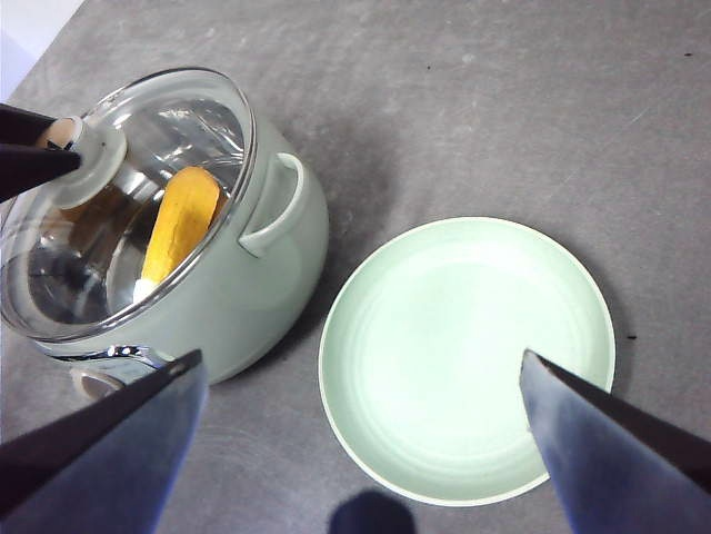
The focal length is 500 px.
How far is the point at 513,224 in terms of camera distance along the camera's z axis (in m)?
0.361

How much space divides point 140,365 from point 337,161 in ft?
0.881

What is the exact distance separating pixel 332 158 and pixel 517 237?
22.1 centimetres

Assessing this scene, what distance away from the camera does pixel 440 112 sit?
1.568 feet

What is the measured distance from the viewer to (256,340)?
0.376 meters

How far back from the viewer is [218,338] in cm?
35.0

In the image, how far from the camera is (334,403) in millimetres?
361

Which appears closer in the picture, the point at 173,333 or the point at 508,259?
the point at 173,333

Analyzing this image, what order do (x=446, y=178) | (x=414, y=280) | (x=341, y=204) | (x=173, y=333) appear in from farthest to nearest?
(x=341, y=204)
(x=446, y=178)
(x=414, y=280)
(x=173, y=333)

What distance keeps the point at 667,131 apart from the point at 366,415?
30.8cm

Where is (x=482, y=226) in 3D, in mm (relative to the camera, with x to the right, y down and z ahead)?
(88, -29, 374)

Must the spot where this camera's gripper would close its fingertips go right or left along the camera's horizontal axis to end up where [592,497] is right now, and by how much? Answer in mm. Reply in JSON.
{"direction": "right", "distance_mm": 45}

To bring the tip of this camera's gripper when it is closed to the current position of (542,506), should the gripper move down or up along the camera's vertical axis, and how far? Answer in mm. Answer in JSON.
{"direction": "down", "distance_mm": 118}

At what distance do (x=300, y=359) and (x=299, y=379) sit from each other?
17mm

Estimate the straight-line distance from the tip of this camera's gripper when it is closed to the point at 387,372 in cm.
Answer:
24.6

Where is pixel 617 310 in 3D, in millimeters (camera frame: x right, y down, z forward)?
(168, 30, 334)

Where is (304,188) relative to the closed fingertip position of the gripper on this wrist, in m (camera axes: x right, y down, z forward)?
(-0.039, -0.076, 0.193)

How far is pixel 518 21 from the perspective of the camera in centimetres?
49.5

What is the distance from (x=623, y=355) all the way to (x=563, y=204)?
4.83 inches

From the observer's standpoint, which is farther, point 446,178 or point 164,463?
point 446,178

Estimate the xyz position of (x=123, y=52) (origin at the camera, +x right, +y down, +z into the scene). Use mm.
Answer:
(-387, -342, 810)

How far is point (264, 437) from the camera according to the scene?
394 mm

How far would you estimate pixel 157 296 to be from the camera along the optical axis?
1.009 feet

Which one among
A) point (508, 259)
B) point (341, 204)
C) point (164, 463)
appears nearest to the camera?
point (164, 463)

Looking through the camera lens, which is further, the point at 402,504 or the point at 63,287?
the point at 63,287

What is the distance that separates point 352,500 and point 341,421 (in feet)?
0.173

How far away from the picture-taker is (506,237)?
36.7 cm
